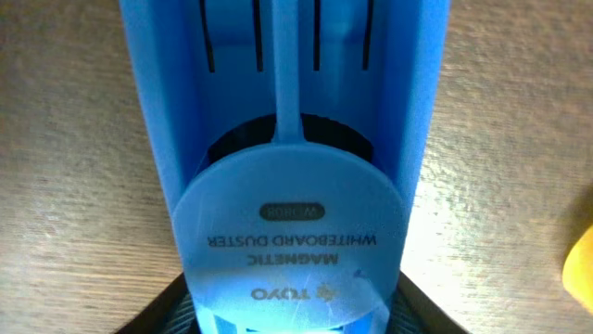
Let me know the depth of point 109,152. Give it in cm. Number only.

8.6

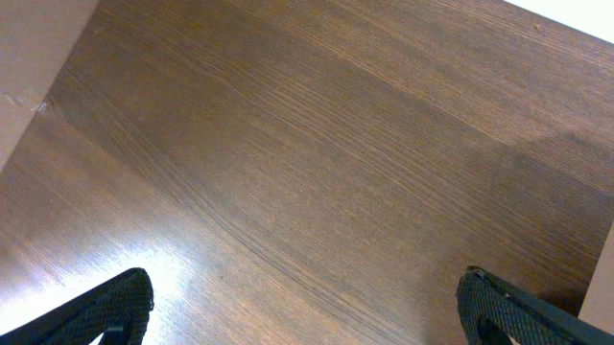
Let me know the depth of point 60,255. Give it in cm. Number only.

45.7

